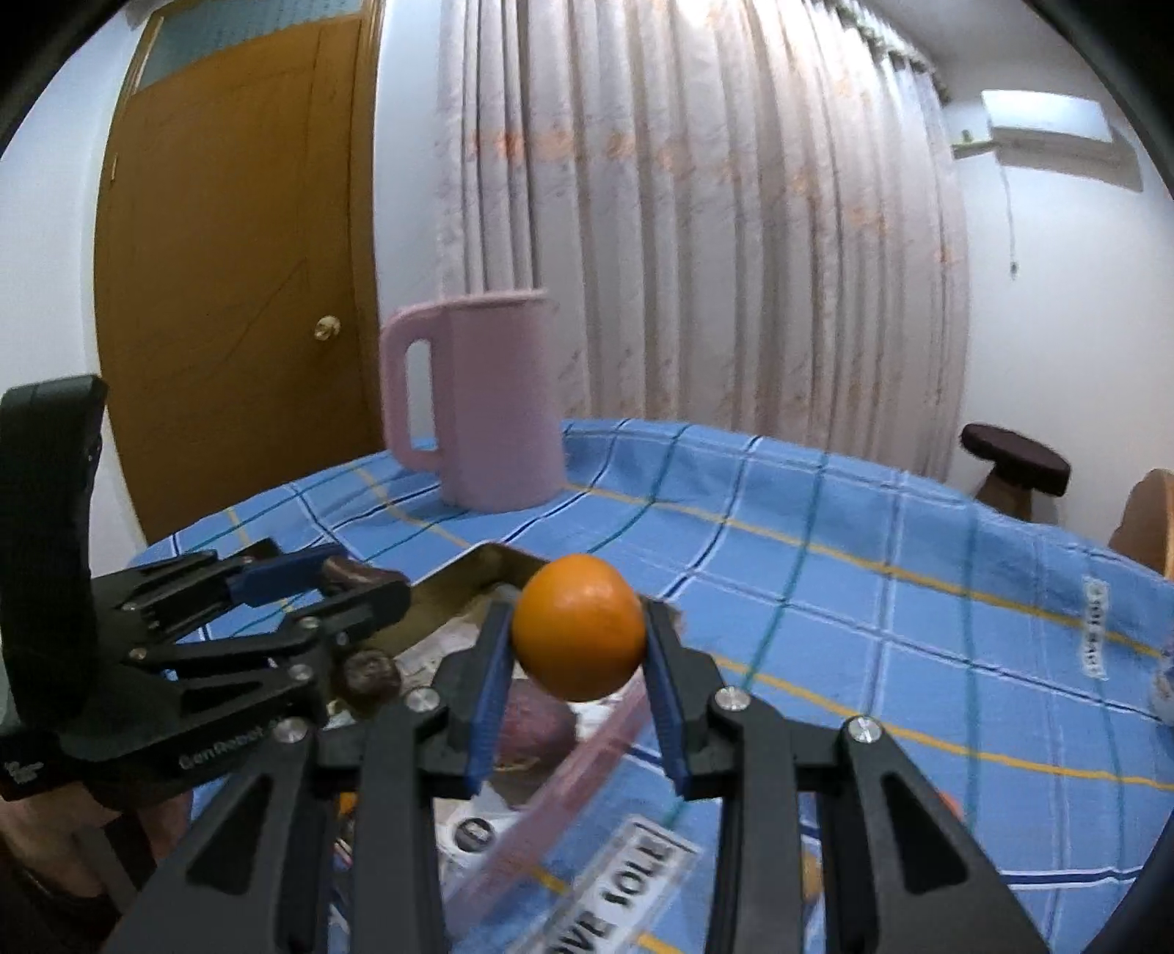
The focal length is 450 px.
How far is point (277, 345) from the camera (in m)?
0.85
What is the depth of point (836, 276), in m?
1.17
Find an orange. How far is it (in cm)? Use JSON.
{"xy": [577, 630], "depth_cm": 9.9}
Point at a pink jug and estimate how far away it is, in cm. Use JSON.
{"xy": [495, 459], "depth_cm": 43.3}
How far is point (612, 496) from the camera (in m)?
0.46
